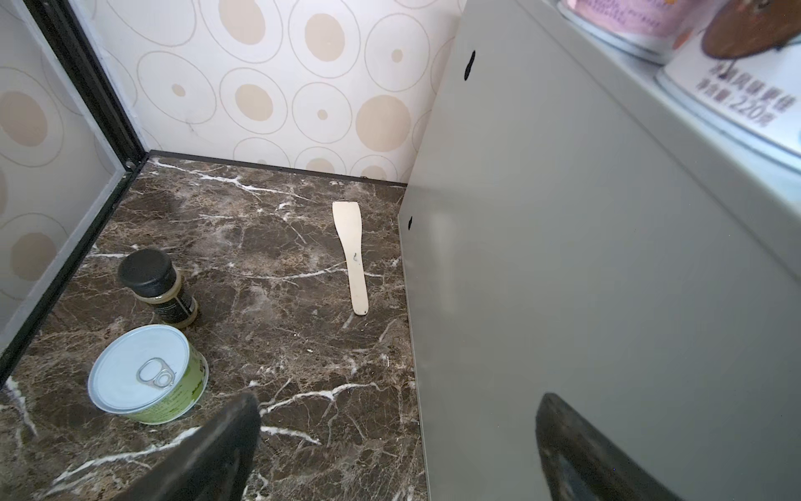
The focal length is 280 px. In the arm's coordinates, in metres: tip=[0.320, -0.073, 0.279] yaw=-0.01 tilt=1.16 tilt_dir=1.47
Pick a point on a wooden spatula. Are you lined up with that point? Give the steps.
Wooden spatula: at (346, 209)
Where the gripper would land, going straight down: (337, 470)
Offset right in the picture ≈ -0.030 m (measured parallel to the ground, though from here the point appears right of the landing spot)
Offset up in the picture ≈ 0.360 m
Picture right, in the arm's axes = (cos(yaw), sin(yaw)) = (cos(-0.01), sin(-0.01)) = (1.000, -0.010)
Picture up, in the arm's axes = (-sin(yaw), cos(yaw)) = (0.010, 1.000)
Move = offset right × picture right + offset up × picture up = -0.030 × (1.000, -0.010) + 0.360 × (0.010, 1.000) = (-0.026, 0.360) m
New position = tip + move = (0.320, -0.073) + (-0.026, 0.360) = (0.294, 0.287) m
Distance to move = √((-0.026)² + 0.360²) = 0.361 m
Lined up (within 0.02 m)? 0.361 ≥ 0.02, so no
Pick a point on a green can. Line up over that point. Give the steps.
Green can: at (148, 376)
Where the gripper would land, going straight down: (337, 470)
Offset right in the picture ≈ -0.186 m
Offset up in the picture ≈ 0.061 m
Picture right, in the arm's axes = (cos(yaw), sin(yaw)) = (cos(-0.01), sin(-0.01)) = (1.000, -0.010)
Picture up, in the arm's axes = (-sin(yaw), cos(yaw)) = (0.010, 1.000)
Move = offset right × picture right + offset up × picture up = -0.186 × (1.000, -0.010) + 0.061 × (0.010, 1.000) = (-0.185, 0.063) m
New position = tip + move = (0.320, -0.073) + (-0.185, 0.063) = (0.135, -0.010) m
Distance to move = √((-0.185)² + 0.063²) = 0.195 m
Lined up before the move (within 0.02 m)? 0.195 ≥ 0.02, so no
